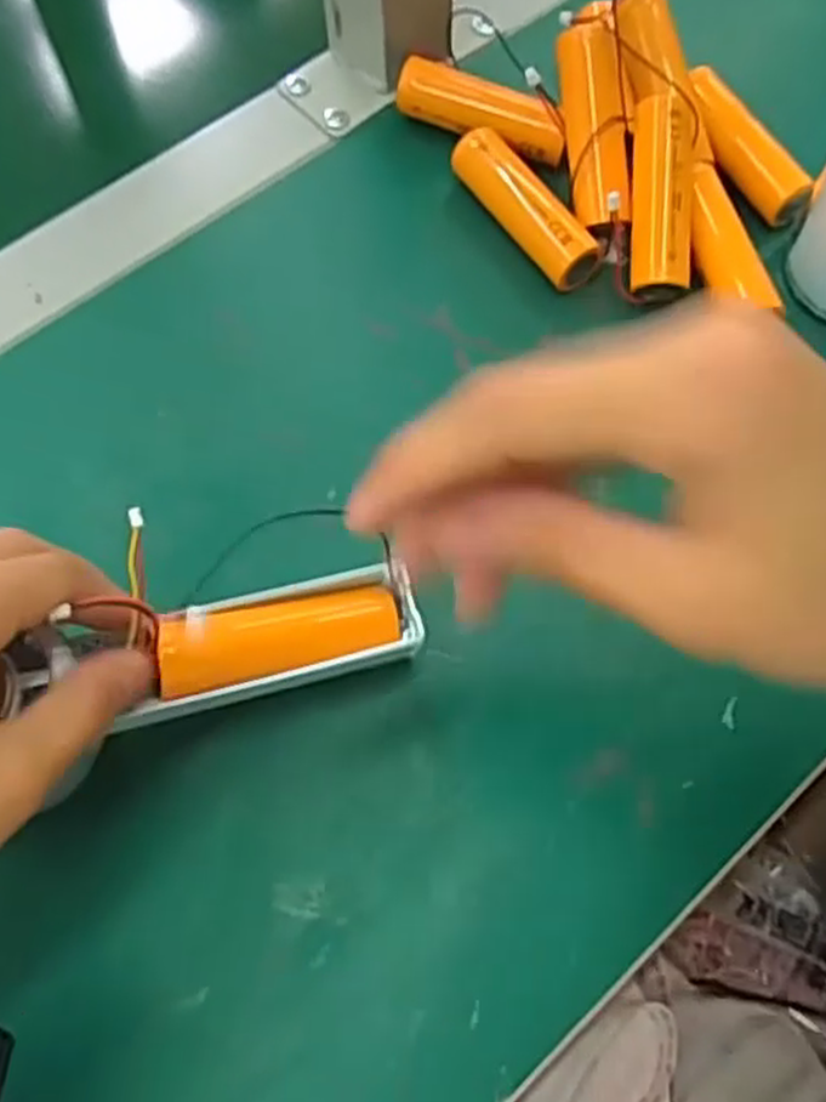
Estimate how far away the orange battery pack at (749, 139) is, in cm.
37.3
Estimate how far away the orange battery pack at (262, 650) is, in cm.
27.1
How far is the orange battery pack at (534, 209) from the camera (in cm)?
35.9
